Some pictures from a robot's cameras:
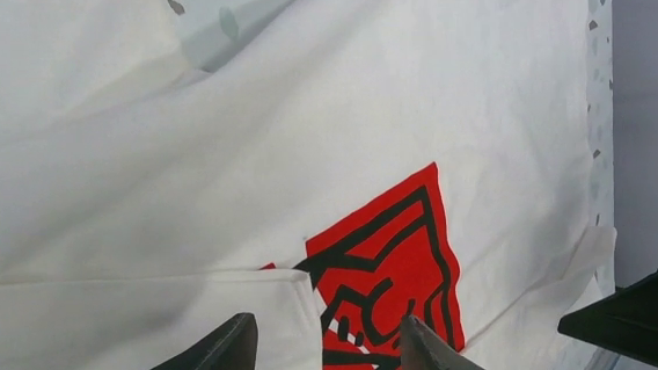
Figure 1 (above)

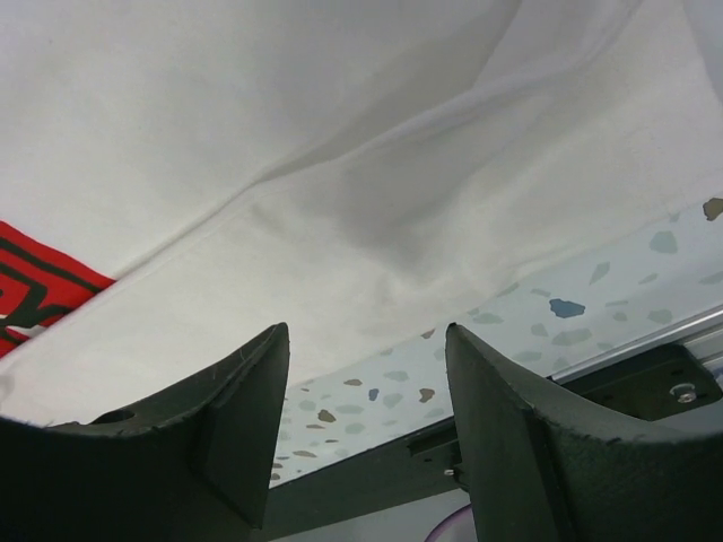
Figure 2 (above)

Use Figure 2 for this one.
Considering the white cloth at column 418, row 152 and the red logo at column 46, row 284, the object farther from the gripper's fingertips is the red logo.
